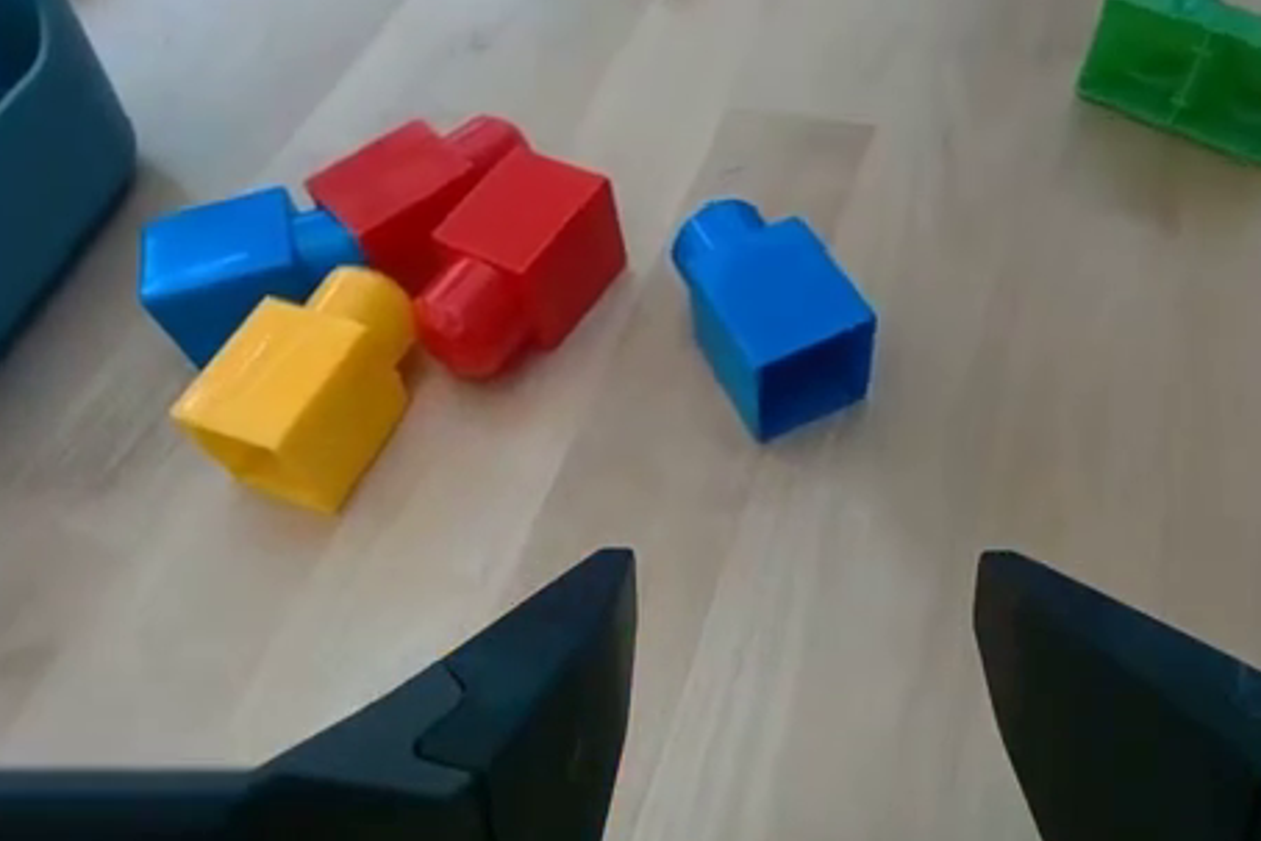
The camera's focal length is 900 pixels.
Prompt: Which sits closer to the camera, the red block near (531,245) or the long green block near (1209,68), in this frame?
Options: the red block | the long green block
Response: the red block

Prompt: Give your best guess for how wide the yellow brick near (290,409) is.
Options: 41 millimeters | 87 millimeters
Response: 41 millimeters

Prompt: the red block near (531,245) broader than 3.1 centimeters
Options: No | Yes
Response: Yes

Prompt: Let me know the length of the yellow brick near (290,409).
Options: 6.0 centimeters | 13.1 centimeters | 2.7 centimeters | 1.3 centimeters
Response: 6.0 centimeters

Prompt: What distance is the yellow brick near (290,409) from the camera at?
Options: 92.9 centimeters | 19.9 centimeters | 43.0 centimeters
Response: 19.9 centimeters

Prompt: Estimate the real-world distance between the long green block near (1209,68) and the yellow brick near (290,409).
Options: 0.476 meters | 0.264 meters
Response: 0.264 meters

